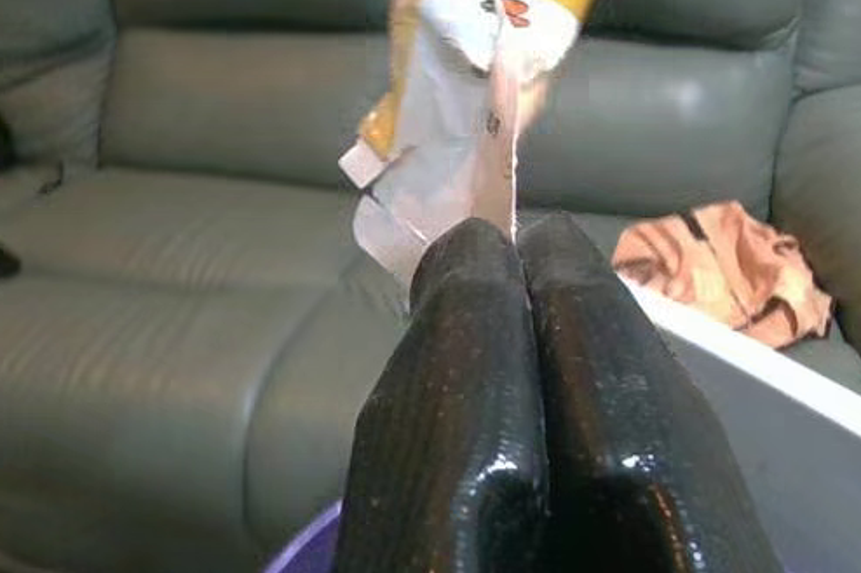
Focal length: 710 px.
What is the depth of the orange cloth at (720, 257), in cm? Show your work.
Actual size ≈ 21.7 cm
Edge pixels: (643, 221), (830, 310)
Apparent size = sqrt((830 - 643)^2 + (310 - 221)^2) = 207 px
Distance = focal length * actual size / apparent size = 710 * 21.7 / 207 = 74.4 cm
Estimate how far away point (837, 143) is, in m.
0.843
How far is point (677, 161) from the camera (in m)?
0.922
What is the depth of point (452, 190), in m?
0.160
